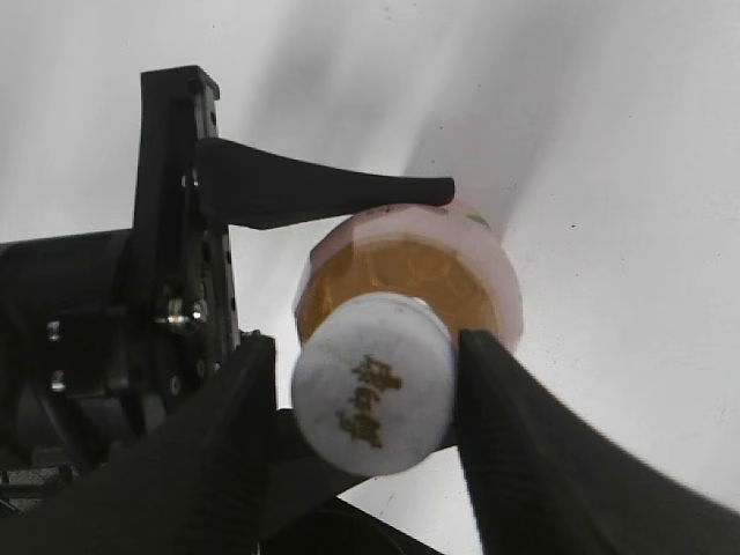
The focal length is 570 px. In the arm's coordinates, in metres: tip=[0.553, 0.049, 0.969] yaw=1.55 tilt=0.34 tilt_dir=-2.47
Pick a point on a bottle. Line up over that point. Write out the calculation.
Bottle: pixel (405, 276)
Going straight down, the gripper lands at: (367, 374)
Gap right in the image ≈ 0.006 m
Gap up in the image ≈ 0.018 m
Image right, in the arm's axes = (cos(yaw), sin(yaw)) = (cos(1.55), sin(1.55)) = (0.021, 1.000)
Image up, in the arm's axes = (-sin(yaw), cos(yaw)) = (-1.000, 0.021)
Move = gap right * image right + gap up * image up = 0.006 * (0.021, 1.000) + 0.018 * (-1.000, 0.021) = (-0.018, 0.006) m
Goal = tip + move = (0.553, 0.049) + (-0.018, 0.006) = (0.535, 0.055) m
Length of the move = sqrt((-0.018)^2 + 0.006^2) = 0.019 m
Lined up to begin with (within 0.02 m)? 0.019 < 0.02, so yes
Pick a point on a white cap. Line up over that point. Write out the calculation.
White cap: pixel (374, 376)
Going straight down, the gripper lands at: (367, 374)
Gap right in the image ≈ 0.006 m
Gap up in the image ≈ 0.009 m
Image right, in the arm's axes = (cos(yaw), sin(yaw)) = (cos(1.55), sin(1.55)) = (0.021, 1.000)
Image up, in the arm's axes = (-sin(yaw), cos(yaw)) = (-1.000, 0.021)
Move = gap right * image right + gap up * image up = 0.006 * (0.021, 1.000) + 0.009 * (-1.000, 0.021) = (-0.009, 0.006) m
Goal = tip + move = (0.553, 0.049) + (-0.009, 0.006) = (0.544, 0.055) m
Length of the move = sqrt((-0.009)^2 + 0.006^2) = 0.011 m
Lined up to begin with (within 0.02 m)? 0.011 < 0.02, so yes
